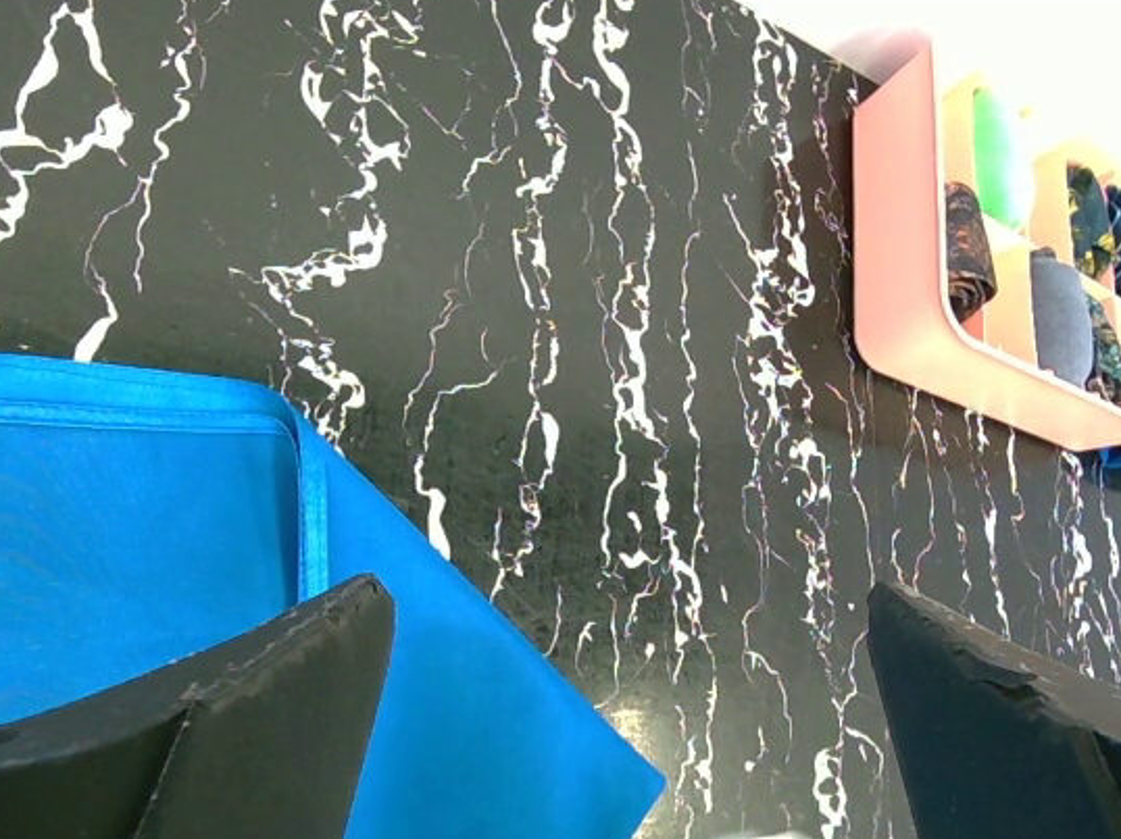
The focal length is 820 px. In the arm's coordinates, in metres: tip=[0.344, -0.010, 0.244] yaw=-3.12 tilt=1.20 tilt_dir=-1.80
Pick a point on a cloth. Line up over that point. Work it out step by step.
Cloth: at (972, 282)
Going straight down, the gripper lands at: (333, 656)
Gap right in the picture ~ 0.345 m
Gap up in the picture ~ 0.246 m
Picture right, in the arm's axes = (cos(yaw), sin(yaw)) = (cos(-3.12), sin(-3.12)) = (-1.000, -0.022)
Picture up, in the arm's axes = (-sin(yaw), cos(yaw)) = (0.022, -1.000)
Move = gap right * picture right + gap up * picture up = 0.345 * (-1.000, -0.022) + 0.246 * (0.022, -1.000) = (-0.340, -0.254) m
Target = tip + move = (0.344, -0.010) + (-0.340, -0.254) = (0.004, -0.264) m
Length of the move = sqrt((-0.340)**2 + (-0.254)**2) = 0.424 m
Lined up to begin with (within 0.02 m)? 0.424 >= 0.02, so no
